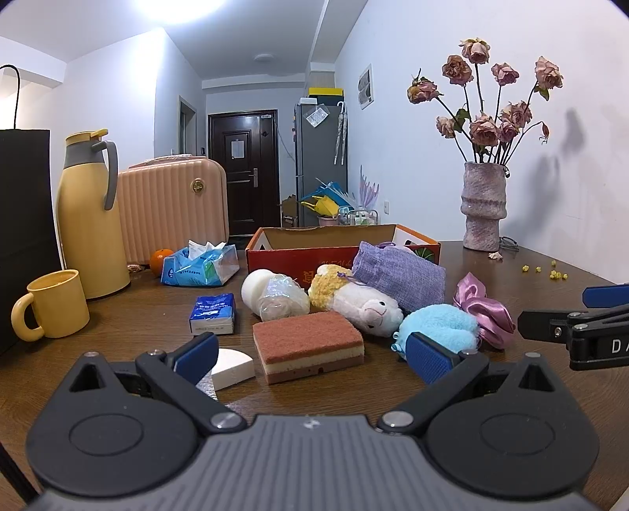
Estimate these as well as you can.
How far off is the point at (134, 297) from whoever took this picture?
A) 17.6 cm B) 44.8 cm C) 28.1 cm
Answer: B
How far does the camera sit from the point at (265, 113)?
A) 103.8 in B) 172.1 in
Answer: B
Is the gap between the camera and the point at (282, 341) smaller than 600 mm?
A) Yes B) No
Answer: A
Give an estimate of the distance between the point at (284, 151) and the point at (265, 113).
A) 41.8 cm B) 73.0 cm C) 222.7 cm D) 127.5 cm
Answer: B
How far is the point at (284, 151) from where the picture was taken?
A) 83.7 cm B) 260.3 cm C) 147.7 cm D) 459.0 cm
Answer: D
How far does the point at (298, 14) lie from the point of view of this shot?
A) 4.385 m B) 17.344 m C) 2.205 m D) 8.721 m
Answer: C
